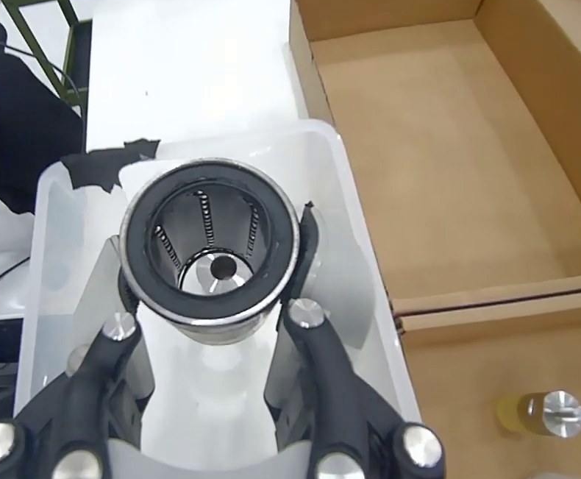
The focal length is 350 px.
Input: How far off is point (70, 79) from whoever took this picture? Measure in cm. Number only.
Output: 89.1
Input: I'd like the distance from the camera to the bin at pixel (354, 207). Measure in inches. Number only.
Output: 8.0
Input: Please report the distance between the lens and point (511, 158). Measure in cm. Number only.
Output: 33.0
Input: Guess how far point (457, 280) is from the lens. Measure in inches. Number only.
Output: 11.2
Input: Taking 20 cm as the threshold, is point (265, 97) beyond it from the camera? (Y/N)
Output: Y.
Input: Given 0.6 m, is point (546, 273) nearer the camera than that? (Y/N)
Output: Y.
